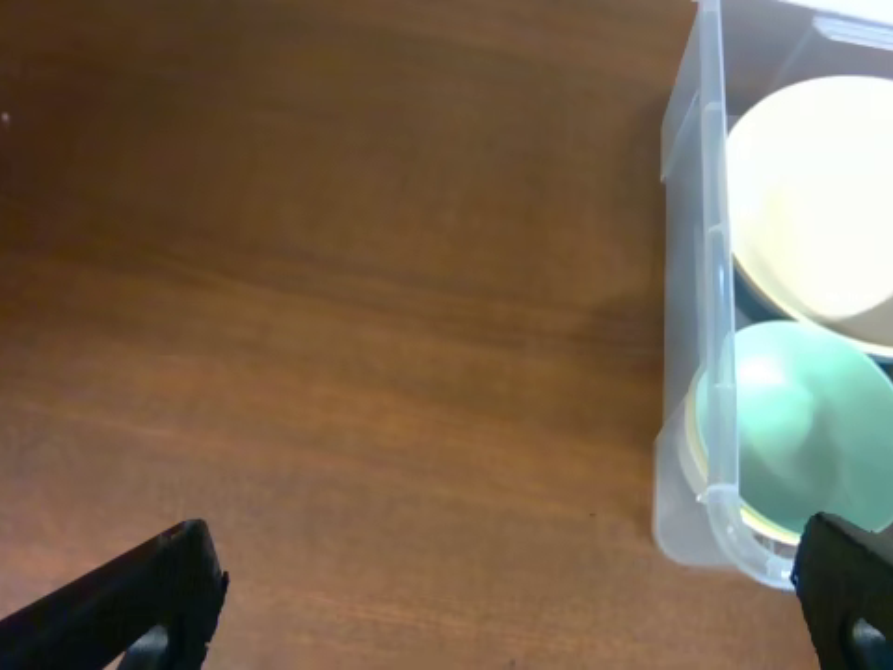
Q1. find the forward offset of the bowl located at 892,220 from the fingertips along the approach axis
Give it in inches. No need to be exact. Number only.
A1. 14

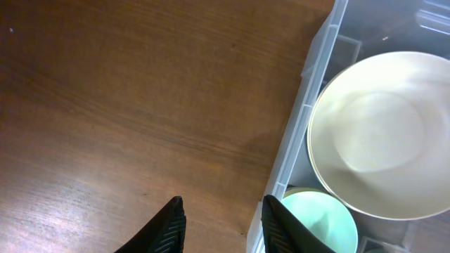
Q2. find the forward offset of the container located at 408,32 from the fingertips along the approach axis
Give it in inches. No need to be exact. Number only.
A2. 9

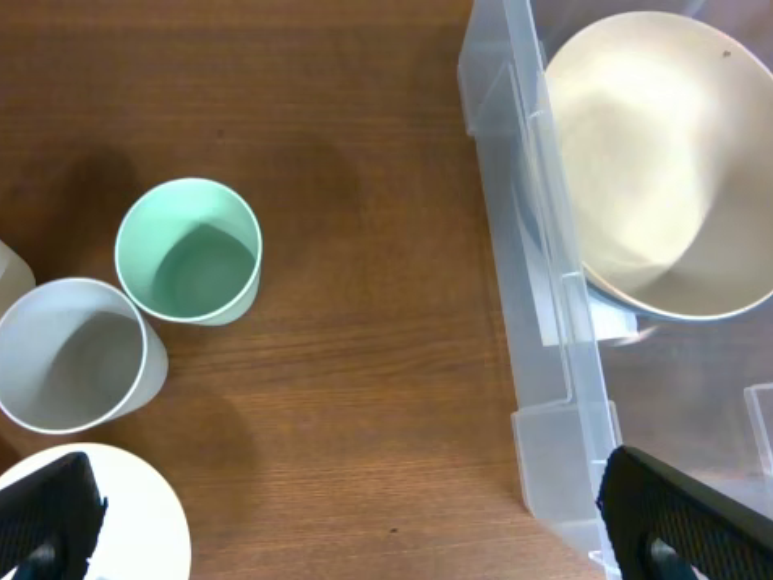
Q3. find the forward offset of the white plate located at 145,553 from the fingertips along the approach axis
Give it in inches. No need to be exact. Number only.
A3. 5

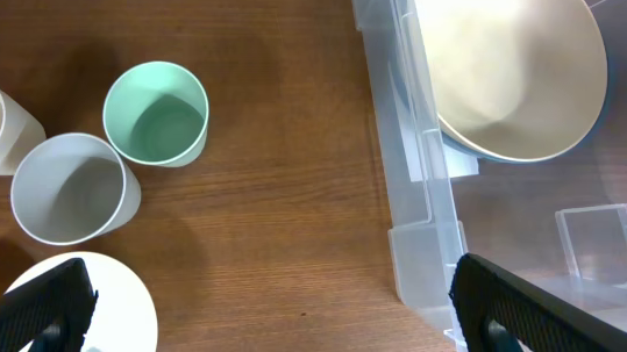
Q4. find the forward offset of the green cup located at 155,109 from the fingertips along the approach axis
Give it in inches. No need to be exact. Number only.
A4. 10

